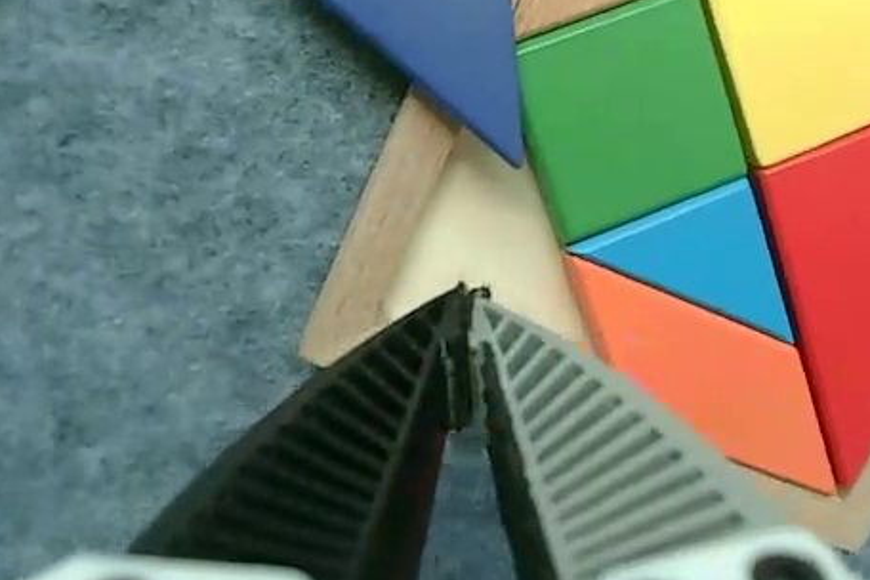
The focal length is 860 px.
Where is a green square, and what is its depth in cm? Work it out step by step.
Position in the image: (628, 111)
Opposite edges: (528, 148), (722, 78)
Apparent span = √((722 − 528)² + (148 − 78)²) = 206 px
True span ≈ 3.5 cm
Depth = focal length × true span ÷ apparent span = 860 × 3.5 ÷ 206 = 14.6 cm
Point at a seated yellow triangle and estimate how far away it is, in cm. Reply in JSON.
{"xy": [840, 41], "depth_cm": 15.0}
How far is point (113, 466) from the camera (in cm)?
15.3
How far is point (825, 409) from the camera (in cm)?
16.4
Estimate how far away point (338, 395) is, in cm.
10.6
